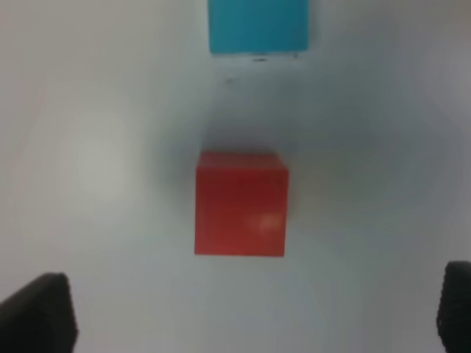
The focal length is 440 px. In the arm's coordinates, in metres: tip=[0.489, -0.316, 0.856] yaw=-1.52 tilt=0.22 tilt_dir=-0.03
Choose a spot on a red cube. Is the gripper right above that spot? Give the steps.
Red cube: at (241, 203)
Where the gripper would land: (240, 217)
Offset right in the image ≈ 0.000 m
Offset up in the image ≈ 0.006 m
Image right, in the arm's axes = (cos(yaw), sin(yaw)) = (cos(-1.52), sin(-1.52)) = (0.051, -0.999)
Image up, in the arm's axes = (-sin(yaw), cos(yaw)) = (0.999, 0.051)
Move = offset right × image right + offset up × image up = 0.000 × (0.051, -0.999) + 0.006 × (0.999, 0.051) = (0.006, 0.000) m
Target = tip + move = (0.489, -0.316) + (0.006, 0.000) = (0.495, -0.316) m
Length of the move = √(0.006² + 0.000²) = 0.006 m
Lined up (within 0.02 m)? 0.006 < 0.02, so yes
